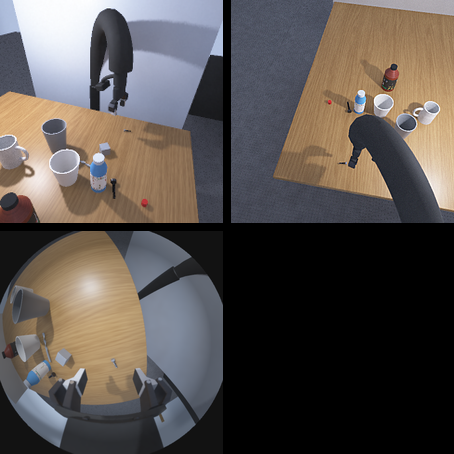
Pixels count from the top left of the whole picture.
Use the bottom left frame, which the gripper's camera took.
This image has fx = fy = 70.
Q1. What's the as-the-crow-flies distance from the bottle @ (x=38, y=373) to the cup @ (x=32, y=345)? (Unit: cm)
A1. 9.1

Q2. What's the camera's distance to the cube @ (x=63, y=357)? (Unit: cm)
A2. 15.8

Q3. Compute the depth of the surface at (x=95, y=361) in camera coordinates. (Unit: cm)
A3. 19.9

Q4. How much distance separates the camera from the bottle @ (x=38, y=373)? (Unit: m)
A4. 0.135

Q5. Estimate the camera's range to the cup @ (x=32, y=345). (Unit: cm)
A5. 13.4

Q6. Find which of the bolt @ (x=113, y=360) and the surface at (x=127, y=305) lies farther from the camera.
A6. bolt @ (x=113, y=360)

